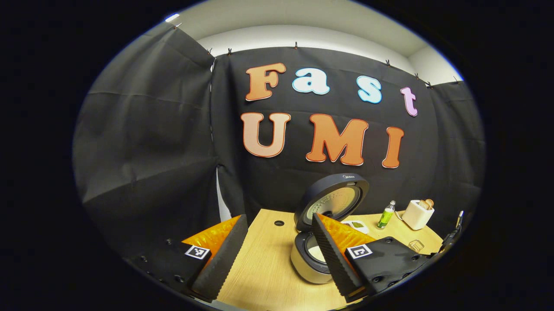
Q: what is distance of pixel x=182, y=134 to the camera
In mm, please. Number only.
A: 654
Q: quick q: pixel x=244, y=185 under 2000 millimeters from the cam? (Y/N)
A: Y.
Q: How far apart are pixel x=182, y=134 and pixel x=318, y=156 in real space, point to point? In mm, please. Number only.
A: 824
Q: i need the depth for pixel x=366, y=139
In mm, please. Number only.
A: 728
